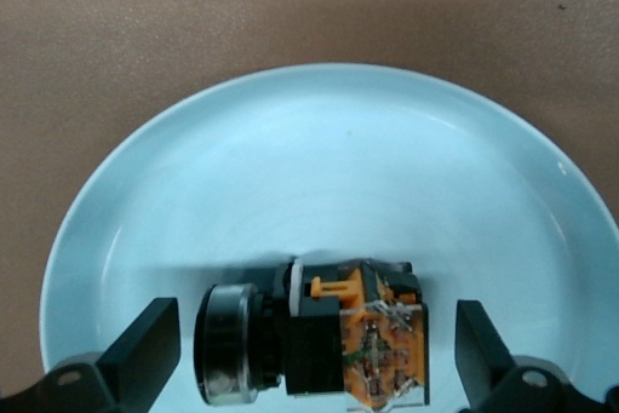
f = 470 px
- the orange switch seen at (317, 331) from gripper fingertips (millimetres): 34
